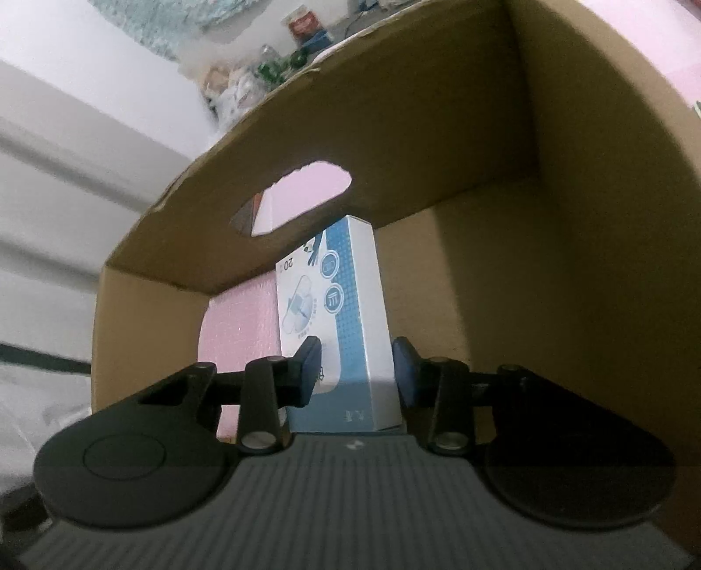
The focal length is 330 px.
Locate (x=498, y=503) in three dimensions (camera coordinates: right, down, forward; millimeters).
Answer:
(22, 34, 39)

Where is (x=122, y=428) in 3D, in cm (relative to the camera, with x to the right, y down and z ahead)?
(-4.9, 3.0, 4.9)

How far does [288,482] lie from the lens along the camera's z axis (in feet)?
0.148

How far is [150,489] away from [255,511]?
0.062 feet

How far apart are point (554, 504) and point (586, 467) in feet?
0.040

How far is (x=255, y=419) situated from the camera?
6.5cm

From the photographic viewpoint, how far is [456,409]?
0.070 m

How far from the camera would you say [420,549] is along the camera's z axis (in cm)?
3.3

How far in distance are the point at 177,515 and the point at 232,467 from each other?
15 mm

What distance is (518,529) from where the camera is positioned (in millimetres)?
33

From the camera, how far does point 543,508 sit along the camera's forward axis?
0.116ft

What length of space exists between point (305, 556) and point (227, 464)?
0.077 feet

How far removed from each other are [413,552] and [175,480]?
3.9 centimetres

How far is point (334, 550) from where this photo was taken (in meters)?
0.033

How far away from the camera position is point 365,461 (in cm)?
5.2

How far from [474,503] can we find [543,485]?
0.013 m

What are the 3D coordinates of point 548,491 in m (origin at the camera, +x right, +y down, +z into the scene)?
(0.031, 0.033, 0.038)

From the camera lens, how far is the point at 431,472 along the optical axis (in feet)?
0.157
